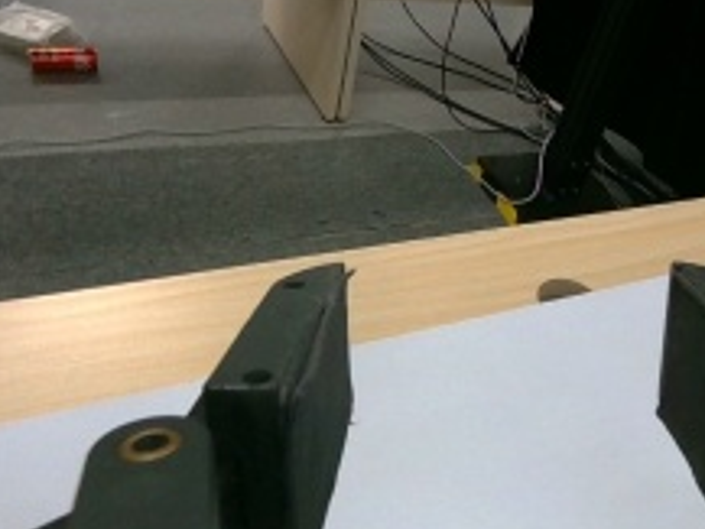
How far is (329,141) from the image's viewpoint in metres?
1.813

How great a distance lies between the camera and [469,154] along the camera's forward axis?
187.6 cm

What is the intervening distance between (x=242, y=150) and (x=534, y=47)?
761mm

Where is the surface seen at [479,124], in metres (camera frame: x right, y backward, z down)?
(0.369, -2.002, -0.403)

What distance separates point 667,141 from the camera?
4.783 feet

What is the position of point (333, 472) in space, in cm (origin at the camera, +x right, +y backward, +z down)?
(-0.2, -9.0, 2.6)

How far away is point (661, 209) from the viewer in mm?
582

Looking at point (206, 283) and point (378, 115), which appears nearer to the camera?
point (206, 283)

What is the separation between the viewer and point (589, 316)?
1.419 ft

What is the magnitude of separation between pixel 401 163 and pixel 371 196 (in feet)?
0.568

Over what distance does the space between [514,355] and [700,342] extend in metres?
0.321

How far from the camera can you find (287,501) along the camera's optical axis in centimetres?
7.5

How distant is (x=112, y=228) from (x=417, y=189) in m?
0.687

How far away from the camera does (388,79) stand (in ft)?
6.957

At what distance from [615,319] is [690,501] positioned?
12.8cm

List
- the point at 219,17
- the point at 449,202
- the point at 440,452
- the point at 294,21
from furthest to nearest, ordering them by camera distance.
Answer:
1. the point at 219,17
2. the point at 294,21
3. the point at 449,202
4. the point at 440,452

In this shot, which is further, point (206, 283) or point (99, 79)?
point (99, 79)

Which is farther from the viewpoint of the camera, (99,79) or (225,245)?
(99,79)

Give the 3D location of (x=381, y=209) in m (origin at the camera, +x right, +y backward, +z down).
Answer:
(0.073, -1.629, -0.127)

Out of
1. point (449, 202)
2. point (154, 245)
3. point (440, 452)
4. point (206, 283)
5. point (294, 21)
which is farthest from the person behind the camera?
point (294, 21)

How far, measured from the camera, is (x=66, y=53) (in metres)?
1.829

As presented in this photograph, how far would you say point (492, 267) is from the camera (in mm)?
490

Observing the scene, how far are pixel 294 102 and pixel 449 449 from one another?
5.495 ft
